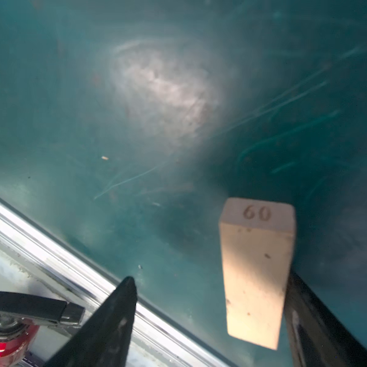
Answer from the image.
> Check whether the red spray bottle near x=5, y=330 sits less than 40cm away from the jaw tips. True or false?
true
